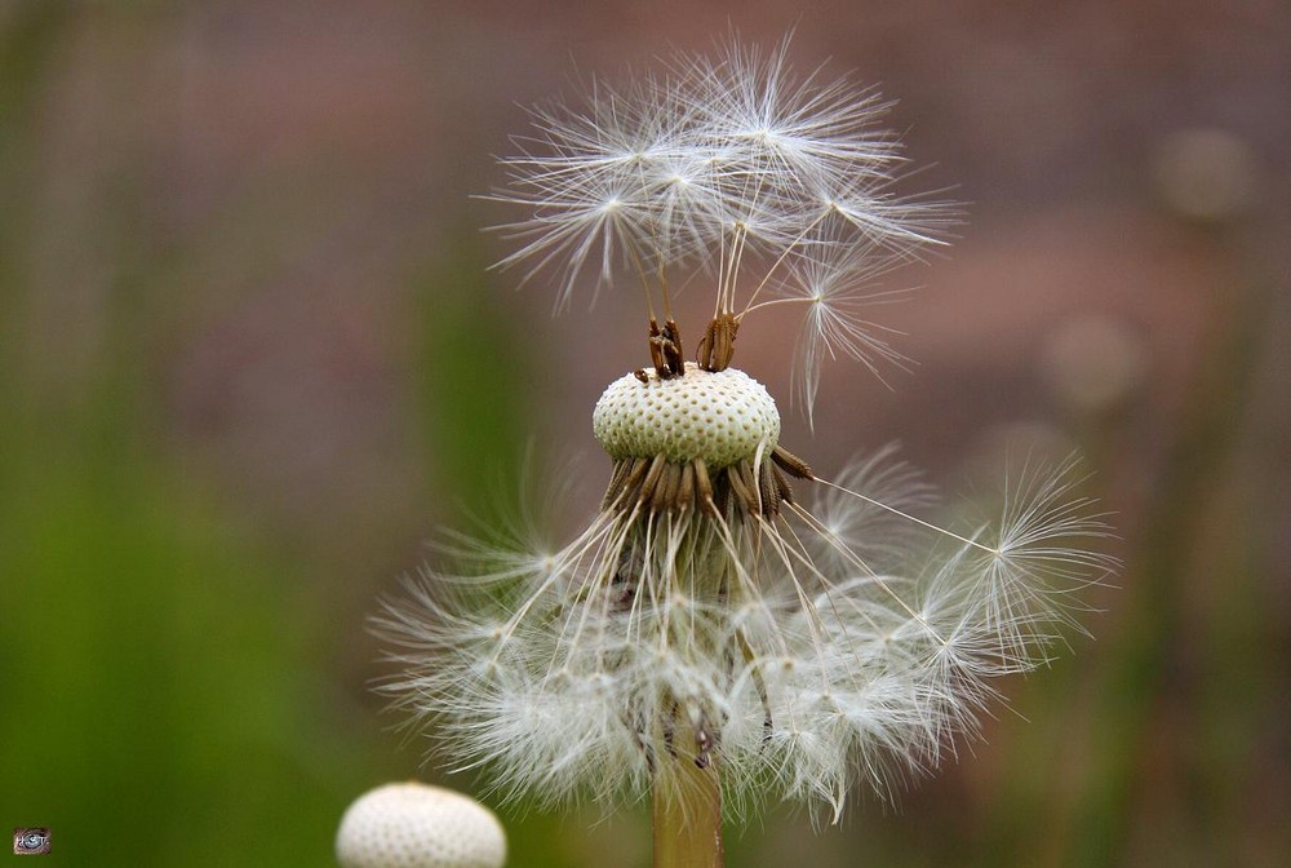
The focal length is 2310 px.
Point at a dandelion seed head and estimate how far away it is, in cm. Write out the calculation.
Position in the image: (714, 495)
Endpoints: (727, 805), (746, 49)
Span in the image = sqrt((746 - 727)**2 + (805 - 49)**2) = 756 px
Actual span ~ 4.4 cm
Distance from the camera = focal length * actual span / span in the image = 2310 * 4.4 / 756 = 13.4 cm
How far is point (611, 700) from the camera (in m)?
0.128
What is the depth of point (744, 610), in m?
0.124
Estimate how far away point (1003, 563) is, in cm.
13.9
